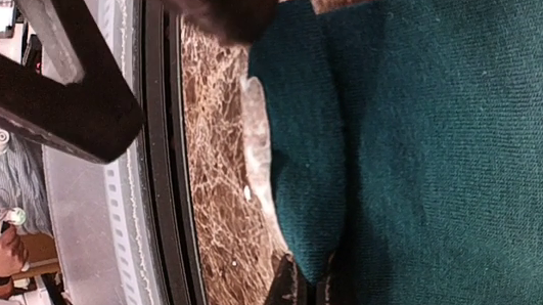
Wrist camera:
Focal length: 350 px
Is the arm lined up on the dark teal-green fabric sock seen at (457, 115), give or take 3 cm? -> nope
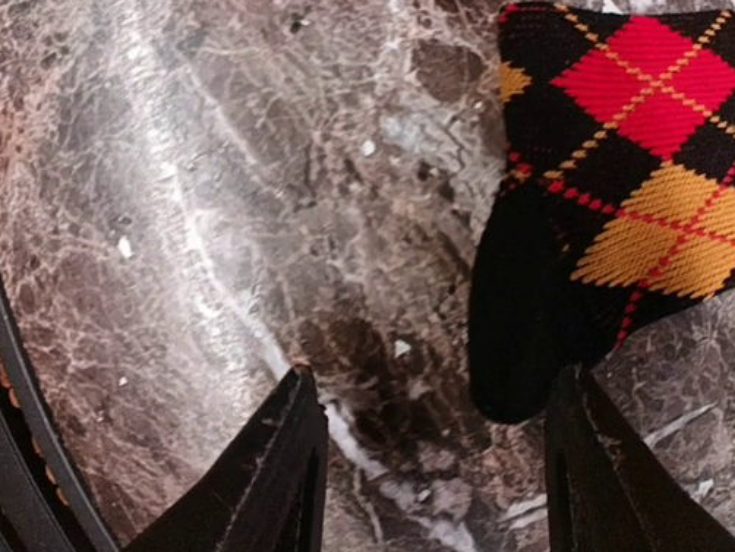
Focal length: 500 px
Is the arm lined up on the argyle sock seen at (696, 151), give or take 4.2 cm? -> nope
